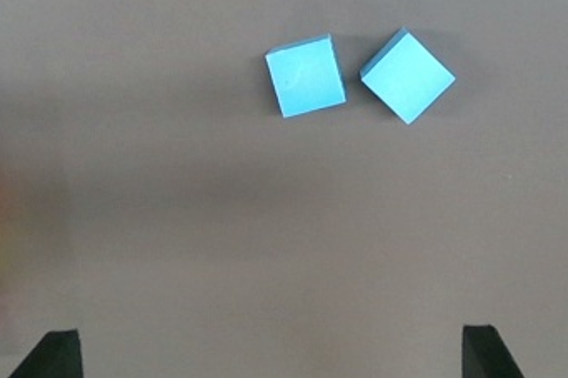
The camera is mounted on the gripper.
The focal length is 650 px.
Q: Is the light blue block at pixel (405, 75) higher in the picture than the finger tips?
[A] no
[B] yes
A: [B]
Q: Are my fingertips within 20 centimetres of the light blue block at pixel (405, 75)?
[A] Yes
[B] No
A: [B]
